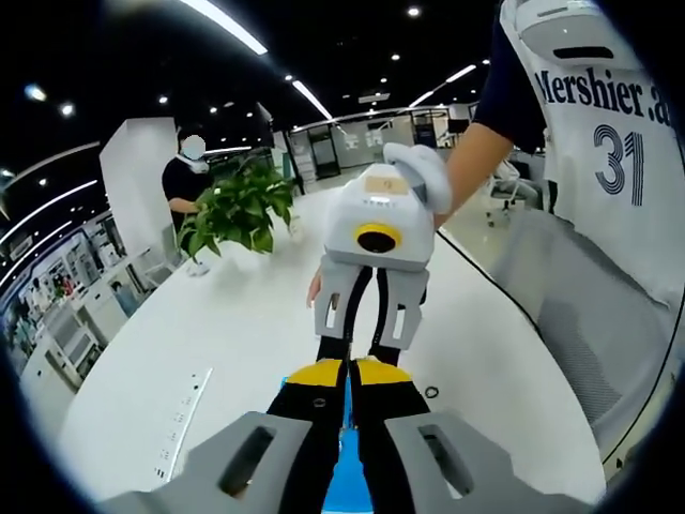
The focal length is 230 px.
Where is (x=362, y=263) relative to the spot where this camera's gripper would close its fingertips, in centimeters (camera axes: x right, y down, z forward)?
(0.9, -5.4, 5.4)

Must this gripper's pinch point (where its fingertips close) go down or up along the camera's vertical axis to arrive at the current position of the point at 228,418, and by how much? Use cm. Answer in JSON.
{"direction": "down", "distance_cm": 18.1}

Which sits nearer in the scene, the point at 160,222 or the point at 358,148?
the point at 160,222

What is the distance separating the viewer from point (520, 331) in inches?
10.63

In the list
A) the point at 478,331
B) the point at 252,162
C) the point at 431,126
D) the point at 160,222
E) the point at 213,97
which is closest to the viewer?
the point at 478,331

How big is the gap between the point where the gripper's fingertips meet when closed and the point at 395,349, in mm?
47

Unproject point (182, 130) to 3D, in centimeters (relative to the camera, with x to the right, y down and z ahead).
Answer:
(-107.0, -83.7, 100.5)

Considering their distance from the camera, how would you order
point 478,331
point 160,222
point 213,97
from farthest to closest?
point 213,97
point 160,222
point 478,331

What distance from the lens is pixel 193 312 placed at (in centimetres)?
52.6

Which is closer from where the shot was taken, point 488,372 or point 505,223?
point 488,372

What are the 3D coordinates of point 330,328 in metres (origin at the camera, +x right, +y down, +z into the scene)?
(-0.012, 0.051, 0.159)

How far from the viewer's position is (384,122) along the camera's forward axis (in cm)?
521.9

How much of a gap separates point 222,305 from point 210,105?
411.6 centimetres

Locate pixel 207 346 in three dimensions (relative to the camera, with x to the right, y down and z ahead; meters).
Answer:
(-0.300, 0.190, 0.393)

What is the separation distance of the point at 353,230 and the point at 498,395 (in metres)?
0.276

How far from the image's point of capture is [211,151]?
4.053m

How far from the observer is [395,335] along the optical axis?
155 mm

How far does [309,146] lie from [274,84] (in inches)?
102.85

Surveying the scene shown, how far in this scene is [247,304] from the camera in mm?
515

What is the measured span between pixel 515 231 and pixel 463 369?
29.4 cm

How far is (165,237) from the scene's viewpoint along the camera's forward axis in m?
1.805

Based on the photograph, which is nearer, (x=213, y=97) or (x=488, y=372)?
(x=488, y=372)

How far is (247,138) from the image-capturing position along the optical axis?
4.565 meters

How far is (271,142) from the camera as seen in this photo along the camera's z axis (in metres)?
1.693

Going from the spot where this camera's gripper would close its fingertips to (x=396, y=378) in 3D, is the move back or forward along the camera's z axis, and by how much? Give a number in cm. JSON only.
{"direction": "back", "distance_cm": 2.7}

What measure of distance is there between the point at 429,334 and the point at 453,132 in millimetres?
5197

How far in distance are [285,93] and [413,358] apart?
15.898 ft
